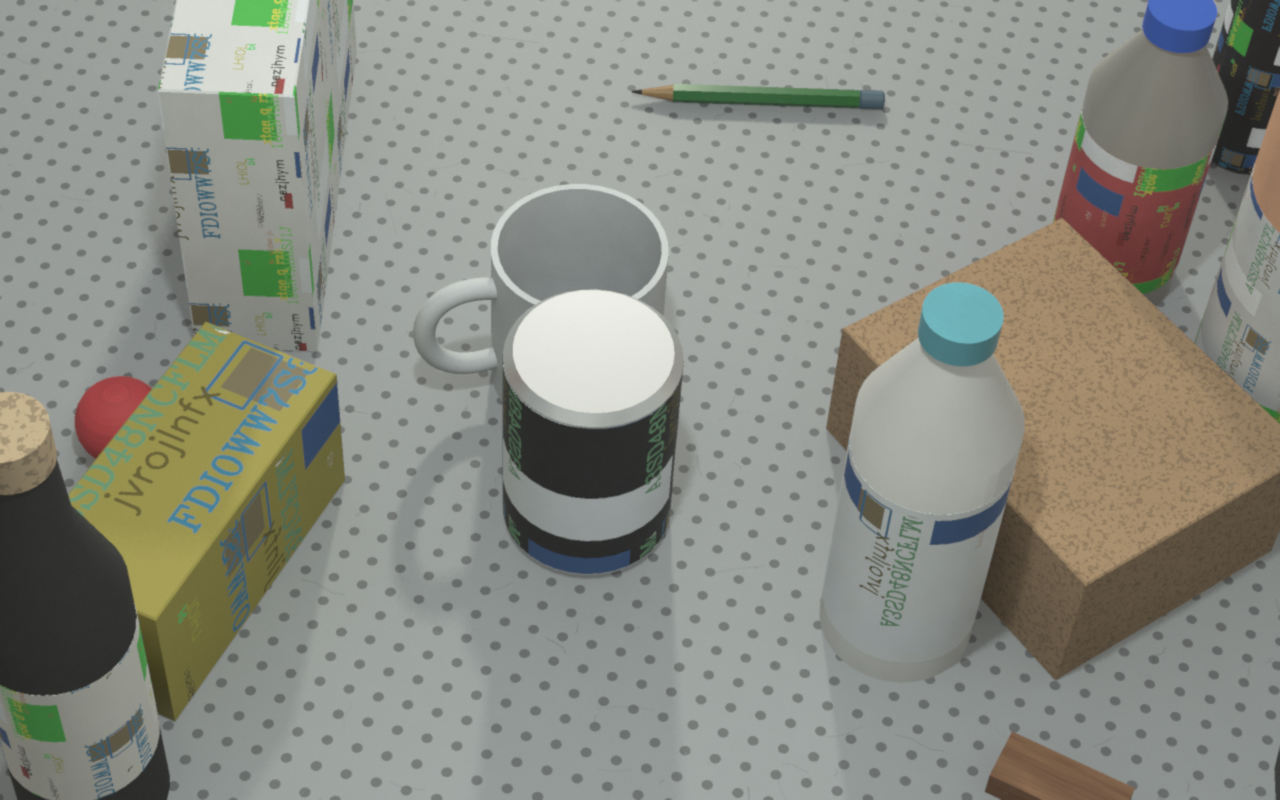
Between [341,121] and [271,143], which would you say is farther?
[341,121]

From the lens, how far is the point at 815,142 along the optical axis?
1.22 meters

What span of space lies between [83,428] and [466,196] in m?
0.24

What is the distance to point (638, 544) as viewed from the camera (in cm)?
103.8

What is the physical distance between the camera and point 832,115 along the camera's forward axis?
1237mm

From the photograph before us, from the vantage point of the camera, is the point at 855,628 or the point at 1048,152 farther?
the point at 1048,152

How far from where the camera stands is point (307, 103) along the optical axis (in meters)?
1.04

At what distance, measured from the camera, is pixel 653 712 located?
1.00 m

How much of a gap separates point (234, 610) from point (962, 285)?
13.22 inches

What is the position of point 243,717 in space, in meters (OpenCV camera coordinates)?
(-0.163, 0.131, 0.995)

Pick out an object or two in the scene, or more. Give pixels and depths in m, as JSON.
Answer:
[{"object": "bottle", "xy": [1146, 144], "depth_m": 1.070}, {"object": "box", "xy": [213, 495], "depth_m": 0.973}]

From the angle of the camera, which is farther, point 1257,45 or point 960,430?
point 1257,45

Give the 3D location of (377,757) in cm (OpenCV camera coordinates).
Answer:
(-10.7, 14.6, 98.5)

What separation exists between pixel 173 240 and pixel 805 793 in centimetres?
41.6

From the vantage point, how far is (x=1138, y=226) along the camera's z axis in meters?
1.11

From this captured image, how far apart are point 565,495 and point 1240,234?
30.4cm

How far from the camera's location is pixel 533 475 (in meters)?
1.00

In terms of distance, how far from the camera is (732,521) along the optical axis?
1070mm
